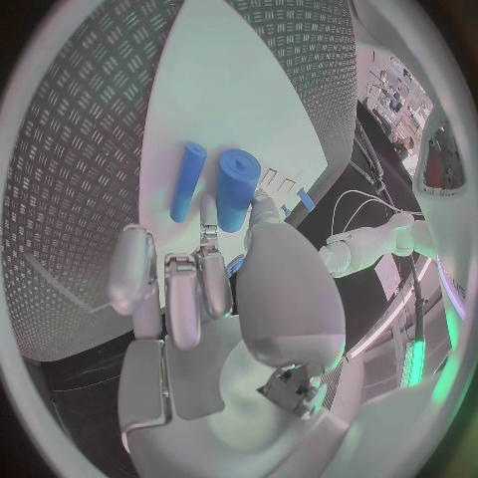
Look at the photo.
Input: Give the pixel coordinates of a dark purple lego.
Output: No dark purple lego visible.
